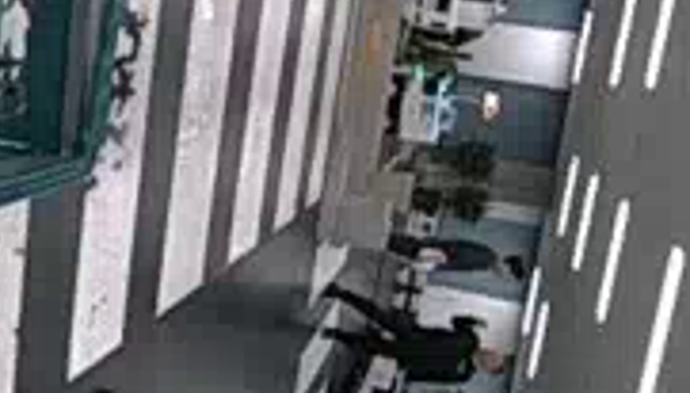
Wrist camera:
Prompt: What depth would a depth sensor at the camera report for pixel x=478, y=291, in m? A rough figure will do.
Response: 14.4 m.

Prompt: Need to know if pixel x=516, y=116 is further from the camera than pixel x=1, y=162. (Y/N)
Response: Y.

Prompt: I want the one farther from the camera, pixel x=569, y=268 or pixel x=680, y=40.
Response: Pixel x=569, y=268.

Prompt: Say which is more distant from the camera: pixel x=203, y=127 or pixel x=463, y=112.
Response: Pixel x=463, y=112.

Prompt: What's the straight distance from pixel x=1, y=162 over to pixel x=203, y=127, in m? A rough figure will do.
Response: 3.1 m.

